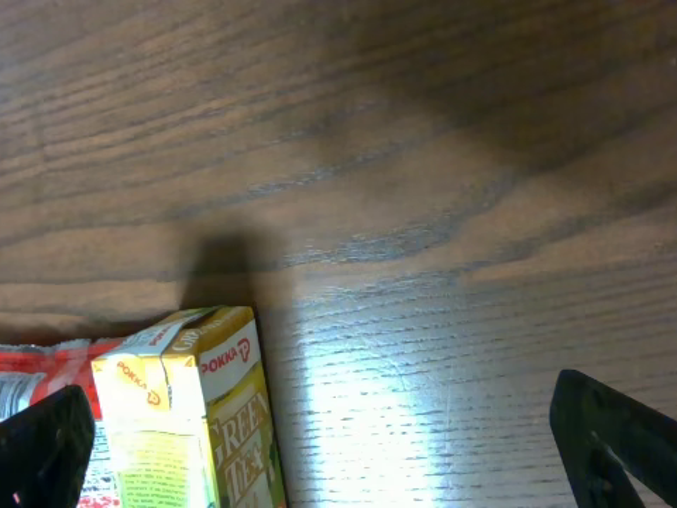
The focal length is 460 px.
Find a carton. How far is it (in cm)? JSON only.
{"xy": [181, 387], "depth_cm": 14.1}
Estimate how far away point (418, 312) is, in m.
0.174
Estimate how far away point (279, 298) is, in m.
0.187
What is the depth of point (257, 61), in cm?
17.5
